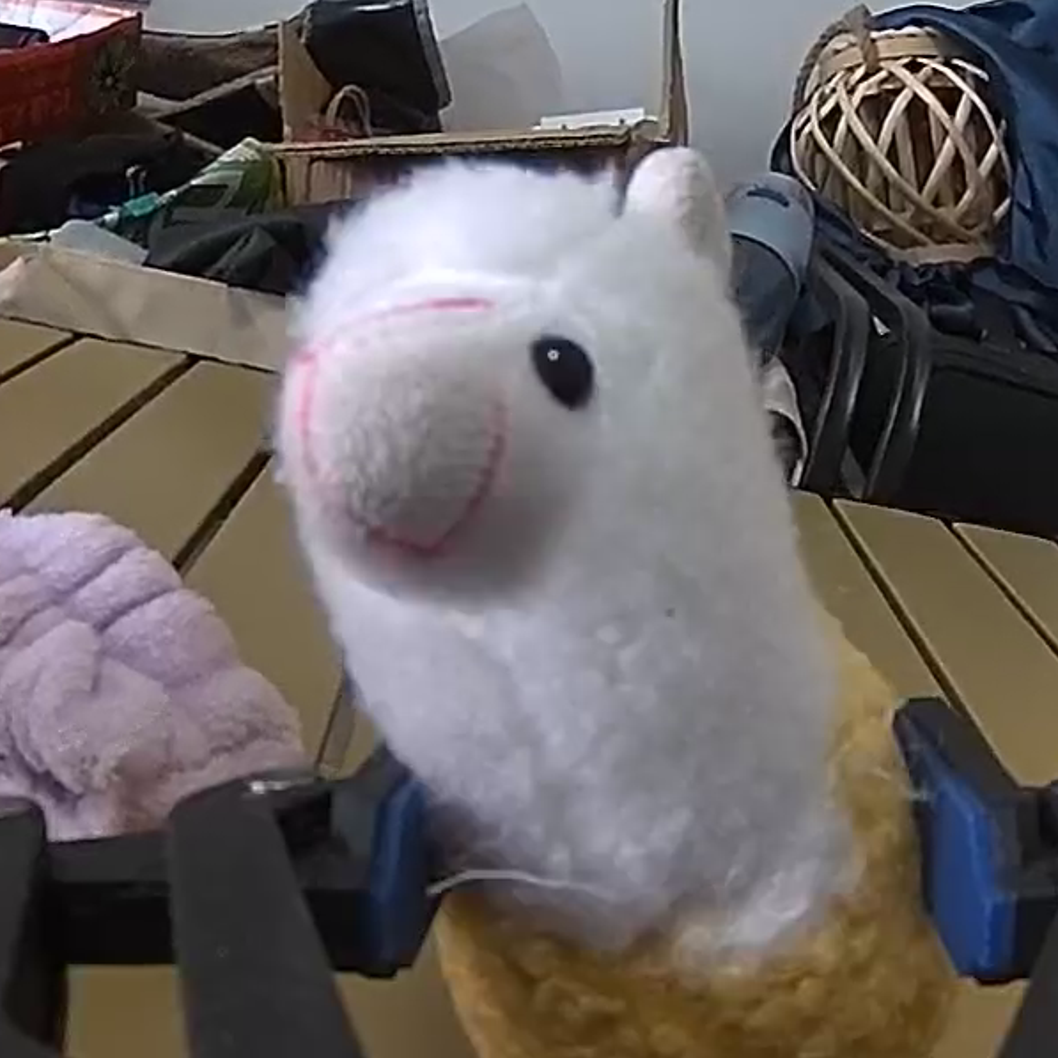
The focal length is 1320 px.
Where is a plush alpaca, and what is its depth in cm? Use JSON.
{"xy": [529, 466], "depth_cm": 9.9}
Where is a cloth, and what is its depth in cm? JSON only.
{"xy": [38, 658], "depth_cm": 20.8}
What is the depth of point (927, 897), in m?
0.11
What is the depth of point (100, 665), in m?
0.21
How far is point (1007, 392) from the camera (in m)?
0.80
